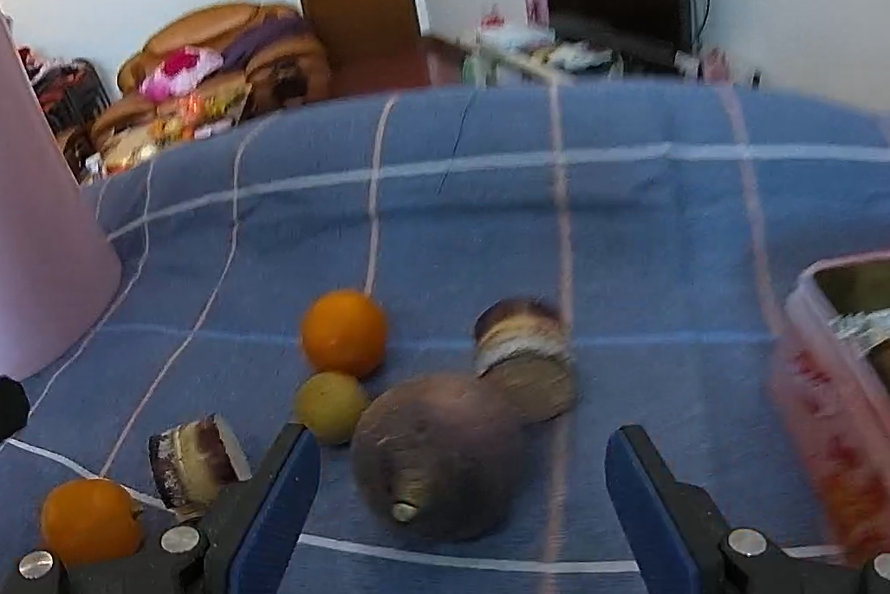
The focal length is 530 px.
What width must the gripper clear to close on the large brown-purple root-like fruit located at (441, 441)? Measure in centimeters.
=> Approximately 4.8 centimeters.
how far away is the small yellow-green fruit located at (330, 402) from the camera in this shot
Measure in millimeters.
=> Approximately 176 millimeters.
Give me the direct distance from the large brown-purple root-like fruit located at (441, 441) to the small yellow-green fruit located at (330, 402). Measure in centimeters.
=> Approximately 6.0 centimeters.
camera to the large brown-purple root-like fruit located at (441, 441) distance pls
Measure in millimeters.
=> Approximately 131 millimeters.
